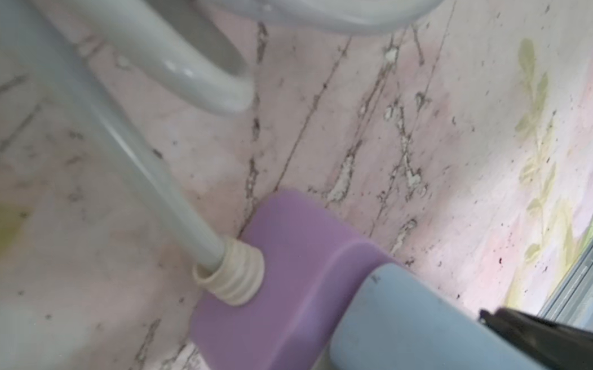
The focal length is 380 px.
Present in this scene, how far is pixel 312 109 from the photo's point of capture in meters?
0.107

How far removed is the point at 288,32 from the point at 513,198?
0.170 meters

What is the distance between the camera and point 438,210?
6.32 inches

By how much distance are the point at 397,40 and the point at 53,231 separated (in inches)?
4.03

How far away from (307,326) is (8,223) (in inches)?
2.39

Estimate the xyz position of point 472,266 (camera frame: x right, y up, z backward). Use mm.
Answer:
(96, -41, -196)

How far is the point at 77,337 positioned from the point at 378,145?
3.76 inches

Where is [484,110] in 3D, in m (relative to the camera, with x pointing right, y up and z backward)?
(0.083, 0.031, -0.159)

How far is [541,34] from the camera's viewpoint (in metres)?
0.171

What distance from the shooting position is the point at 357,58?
0.111 meters

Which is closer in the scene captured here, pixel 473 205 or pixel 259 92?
pixel 259 92

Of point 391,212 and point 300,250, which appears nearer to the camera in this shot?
point 300,250

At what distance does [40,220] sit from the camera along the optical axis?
78mm

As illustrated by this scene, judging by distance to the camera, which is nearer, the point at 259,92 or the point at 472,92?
the point at 259,92

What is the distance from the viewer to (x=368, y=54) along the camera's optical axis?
0.113 meters

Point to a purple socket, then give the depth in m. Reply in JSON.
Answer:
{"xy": [288, 310], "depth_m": 0.086}

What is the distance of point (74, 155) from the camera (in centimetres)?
7.8

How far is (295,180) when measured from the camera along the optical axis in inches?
4.35
